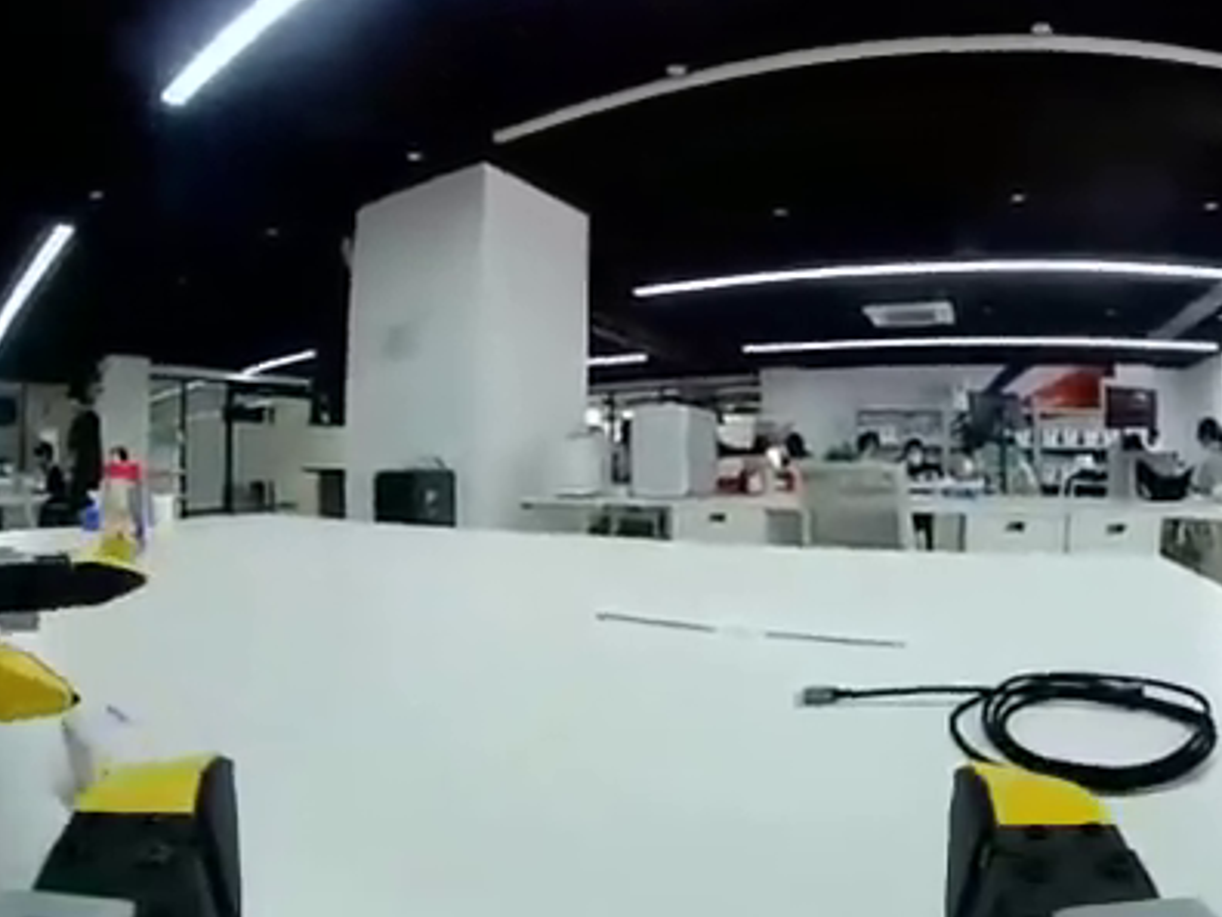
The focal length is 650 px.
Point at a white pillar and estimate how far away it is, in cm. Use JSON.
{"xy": [470, 270], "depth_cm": 336.3}
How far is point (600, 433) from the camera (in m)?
3.20
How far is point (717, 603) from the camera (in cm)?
69.8
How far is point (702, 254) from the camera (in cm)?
487.8
